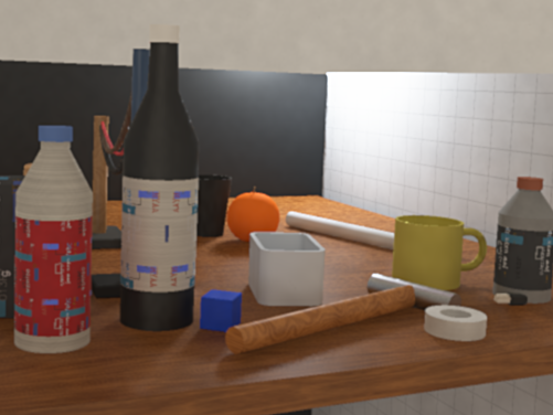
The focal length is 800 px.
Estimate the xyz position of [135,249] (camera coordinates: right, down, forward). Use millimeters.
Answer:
(-139, 42, 788)

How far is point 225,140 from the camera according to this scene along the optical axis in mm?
1714

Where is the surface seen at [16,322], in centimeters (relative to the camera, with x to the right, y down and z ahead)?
(-23.8, 10.5, 72.9)

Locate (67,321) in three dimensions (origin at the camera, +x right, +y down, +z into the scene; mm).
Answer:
(-187, 103, 719)

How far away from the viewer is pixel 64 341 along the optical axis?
2.365 feet

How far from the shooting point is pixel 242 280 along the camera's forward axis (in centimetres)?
101.6

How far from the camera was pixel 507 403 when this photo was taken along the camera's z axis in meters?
1.339

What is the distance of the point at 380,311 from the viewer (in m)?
0.875

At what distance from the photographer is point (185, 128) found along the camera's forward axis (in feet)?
2.575

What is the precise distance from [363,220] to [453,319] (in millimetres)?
709

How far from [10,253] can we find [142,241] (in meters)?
0.139

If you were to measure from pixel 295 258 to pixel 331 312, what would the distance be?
0.105m

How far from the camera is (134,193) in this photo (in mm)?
781

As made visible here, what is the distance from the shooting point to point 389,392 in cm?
73.7

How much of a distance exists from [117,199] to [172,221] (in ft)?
2.871

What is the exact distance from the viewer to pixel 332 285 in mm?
1017
